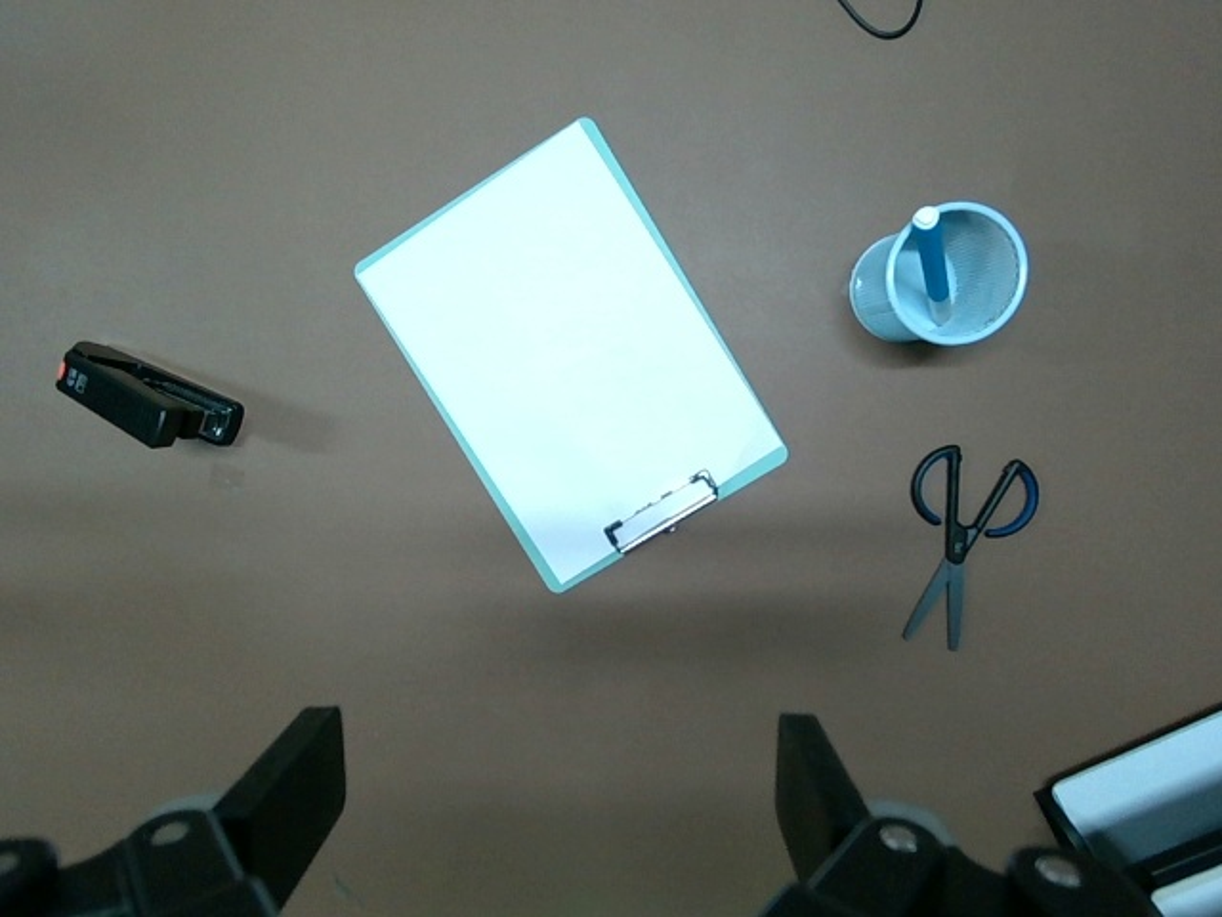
Determine the 3D coordinates of the black stapler in the camera frame, defined as x right, y down, z forward, and express them in mm. (-331, -43, 521)
Using a camera-centered coordinate system with x right, y down, z forward, where is the scissors, in mm? (272, 58, 579)
